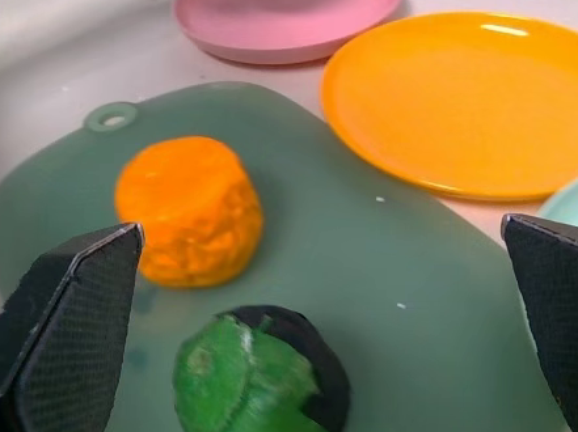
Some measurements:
[request] In terms of distance from the camera, does the lumpy orange toy fruit seen at (188,210) exceed the spot at (299,22)? Yes or no?
[reply] No.
[request] Based on this photo, what's the distance between the lumpy orange toy fruit seen at (188,210) and the spot at (171,401)?
[reply] Approximately 8.0 centimetres.
[request] The spot at (299,22) is how far from the spot at (514,267)?
[reply] Approximately 38.9 centimetres.
[request] Checking: how far is the spot at (13,73) from my camera right now?
[reply] Approximately 42.7 centimetres.
[request] Does the spot at (122,66) lie farther from the camera than the spot at (108,390)? Yes or no?
[reply] Yes.
[request] I need to know which is nearer the camera, the spot at (547,278) or the spot at (171,401).
[reply] The spot at (547,278).
